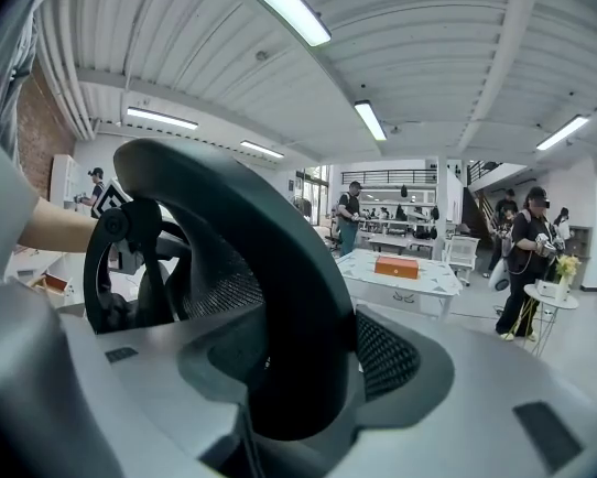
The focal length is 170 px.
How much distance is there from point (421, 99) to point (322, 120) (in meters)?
1.772

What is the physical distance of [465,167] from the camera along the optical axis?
518.4cm

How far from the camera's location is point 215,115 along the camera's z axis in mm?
2307

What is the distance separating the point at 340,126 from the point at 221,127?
2.568 m

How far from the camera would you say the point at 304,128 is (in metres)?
3.081

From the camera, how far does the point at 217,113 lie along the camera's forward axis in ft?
7.611

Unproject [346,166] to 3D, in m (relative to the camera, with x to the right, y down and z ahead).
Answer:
(1.754, -2.681, 5.645)

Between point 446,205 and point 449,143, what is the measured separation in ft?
4.788

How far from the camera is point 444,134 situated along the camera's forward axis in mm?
2246

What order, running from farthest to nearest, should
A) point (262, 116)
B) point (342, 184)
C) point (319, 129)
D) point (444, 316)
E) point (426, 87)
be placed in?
1. point (342, 184)
2. point (319, 129)
3. point (262, 116)
4. point (426, 87)
5. point (444, 316)

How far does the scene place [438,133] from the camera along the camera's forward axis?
2269 millimetres

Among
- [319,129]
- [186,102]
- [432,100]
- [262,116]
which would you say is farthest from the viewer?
[319,129]

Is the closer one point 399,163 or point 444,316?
point 444,316

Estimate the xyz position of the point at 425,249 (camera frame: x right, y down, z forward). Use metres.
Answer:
(3.502, 0.346, 3.848)

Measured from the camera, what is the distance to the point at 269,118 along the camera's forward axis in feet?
8.978

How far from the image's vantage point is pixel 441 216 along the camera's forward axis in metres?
2.879

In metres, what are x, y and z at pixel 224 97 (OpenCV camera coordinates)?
(-1.236, -2.193, 2.012)

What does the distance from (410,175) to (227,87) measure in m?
6.867

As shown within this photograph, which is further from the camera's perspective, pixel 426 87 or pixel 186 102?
pixel 186 102

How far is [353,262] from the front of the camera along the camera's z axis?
1.134 m

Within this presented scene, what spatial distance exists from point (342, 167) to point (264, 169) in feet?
9.076

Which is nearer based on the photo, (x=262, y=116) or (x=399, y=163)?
(x=262, y=116)

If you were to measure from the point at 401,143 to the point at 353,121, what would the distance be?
1521mm
